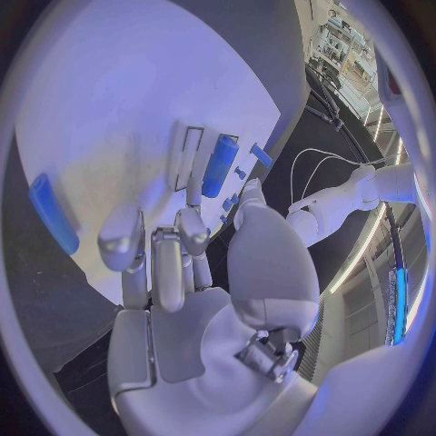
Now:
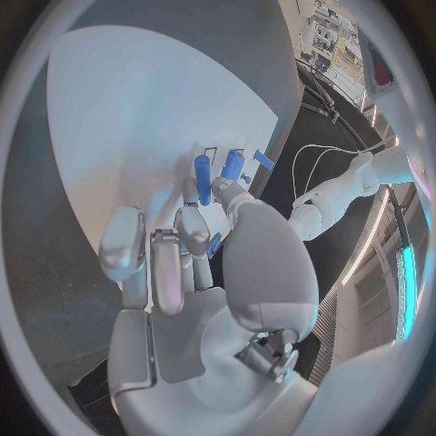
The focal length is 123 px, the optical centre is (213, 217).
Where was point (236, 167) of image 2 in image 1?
[228, 156]
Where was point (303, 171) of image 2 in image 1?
[302, 174]
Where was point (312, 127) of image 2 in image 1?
[315, 132]
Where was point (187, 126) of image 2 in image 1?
[165, 98]
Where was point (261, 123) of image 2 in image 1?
[261, 114]
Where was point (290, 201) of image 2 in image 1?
[286, 205]
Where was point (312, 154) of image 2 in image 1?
[313, 159]
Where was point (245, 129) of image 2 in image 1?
[243, 116]
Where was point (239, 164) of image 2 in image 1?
[231, 153]
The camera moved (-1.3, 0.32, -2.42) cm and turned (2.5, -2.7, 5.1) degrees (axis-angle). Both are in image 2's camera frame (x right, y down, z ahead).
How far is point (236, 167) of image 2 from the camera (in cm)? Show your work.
In image 1: (228, 156)
Lens distortion: too large to triangulate
Depth by eye ~ 14.9 cm
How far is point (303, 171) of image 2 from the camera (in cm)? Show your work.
In image 1: (302, 174)
Lens distortion: too large to triangulate
Depth by eye ~ 52.3 cm
